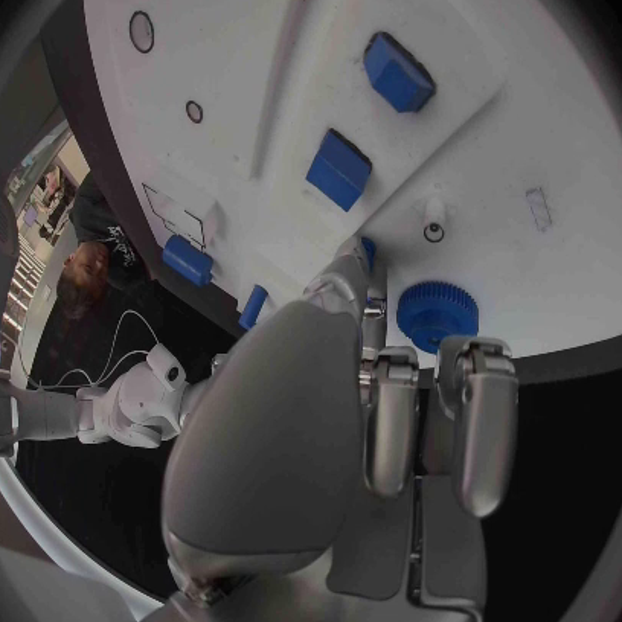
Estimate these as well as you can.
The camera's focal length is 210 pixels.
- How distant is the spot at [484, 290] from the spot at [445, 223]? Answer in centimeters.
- 4.8 cm.
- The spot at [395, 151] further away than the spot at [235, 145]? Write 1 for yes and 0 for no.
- 0
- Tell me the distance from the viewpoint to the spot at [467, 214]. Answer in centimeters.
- 7.8 cm.
